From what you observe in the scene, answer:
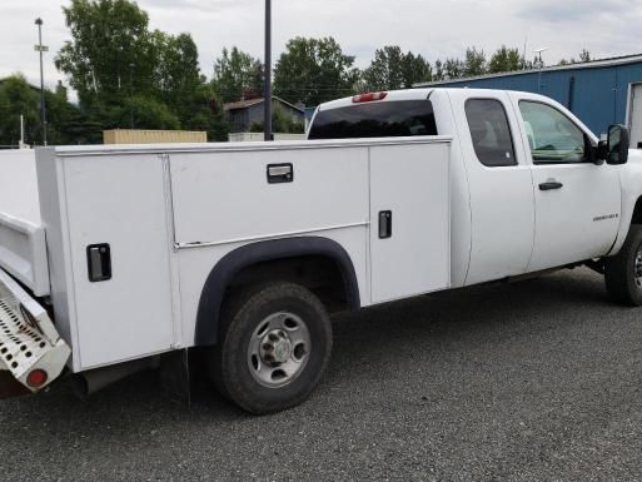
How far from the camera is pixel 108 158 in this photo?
312cm

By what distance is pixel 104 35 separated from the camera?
2526 inches

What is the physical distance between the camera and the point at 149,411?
13.3 ft

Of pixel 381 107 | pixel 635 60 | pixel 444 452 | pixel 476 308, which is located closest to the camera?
pixel 444 452

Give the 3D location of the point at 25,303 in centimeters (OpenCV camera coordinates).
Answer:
(-157, 33, 336)

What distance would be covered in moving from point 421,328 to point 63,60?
2704 inches

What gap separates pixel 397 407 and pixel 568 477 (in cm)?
116

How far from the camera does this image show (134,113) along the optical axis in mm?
62496

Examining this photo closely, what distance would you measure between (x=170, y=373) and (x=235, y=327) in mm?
462

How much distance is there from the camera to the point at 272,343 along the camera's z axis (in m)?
3.92

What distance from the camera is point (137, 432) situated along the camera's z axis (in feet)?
12.3

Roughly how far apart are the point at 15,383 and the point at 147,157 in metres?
1.47

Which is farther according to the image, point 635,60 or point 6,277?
point 635,60

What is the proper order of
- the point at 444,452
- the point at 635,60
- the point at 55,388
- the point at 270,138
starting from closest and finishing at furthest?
the point at 444,452 → the point at 55,388 → the point at 270,138 → the point at 635,60

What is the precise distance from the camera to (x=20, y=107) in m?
54.0

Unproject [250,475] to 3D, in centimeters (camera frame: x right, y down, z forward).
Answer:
(-36, 121, 328)

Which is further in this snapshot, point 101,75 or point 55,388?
point 101,75

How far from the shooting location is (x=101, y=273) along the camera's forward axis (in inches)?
126

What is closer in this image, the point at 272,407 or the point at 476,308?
the point at 272,407

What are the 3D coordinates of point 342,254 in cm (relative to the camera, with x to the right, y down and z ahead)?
(13, 9, 404)

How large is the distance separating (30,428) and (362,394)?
2087mm

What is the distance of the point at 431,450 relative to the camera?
11.6ft

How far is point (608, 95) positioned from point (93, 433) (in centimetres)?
2664
